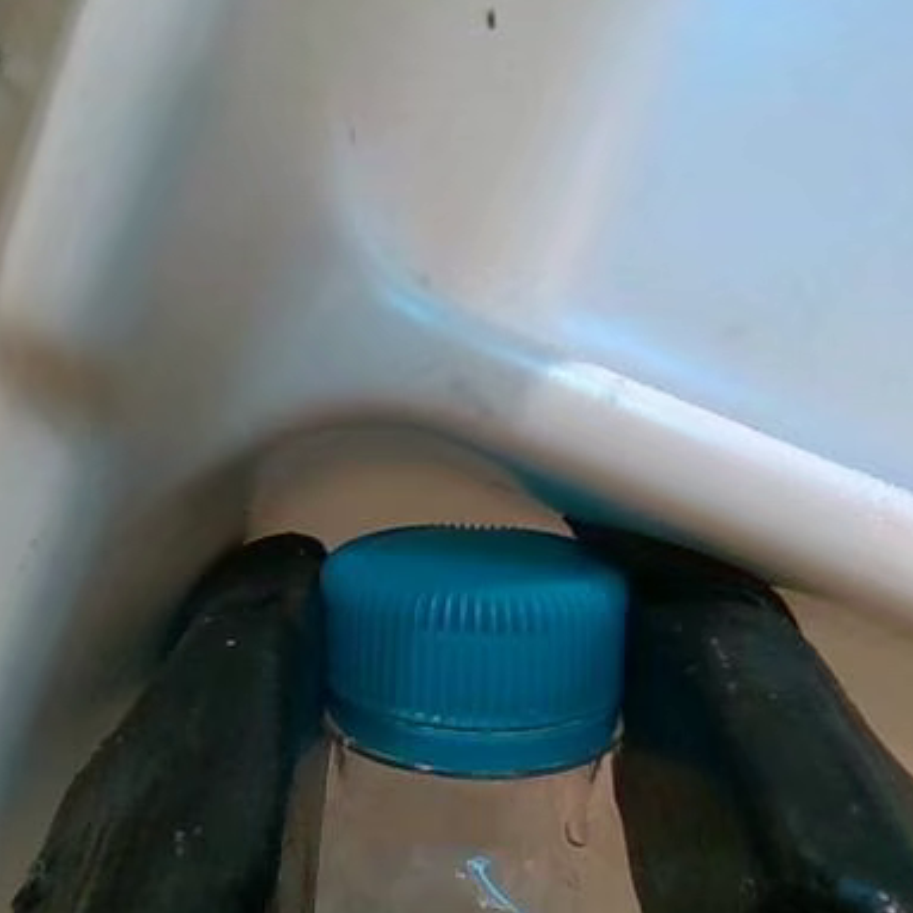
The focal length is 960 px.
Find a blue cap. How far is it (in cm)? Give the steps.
Location: (473, 644)
Opposite edges: (327, 643), (622, 659)
Size in pixels = √((622 - 327)² + (659 - 643)²) = 295 px
True size ≈ 2.6 cm
Distance = focal length × true size / size in pixels = 960 × 2.6 / 295 = 8.5 cm
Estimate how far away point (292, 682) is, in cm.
7.2
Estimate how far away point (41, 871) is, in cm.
6.2
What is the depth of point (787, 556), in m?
0.068
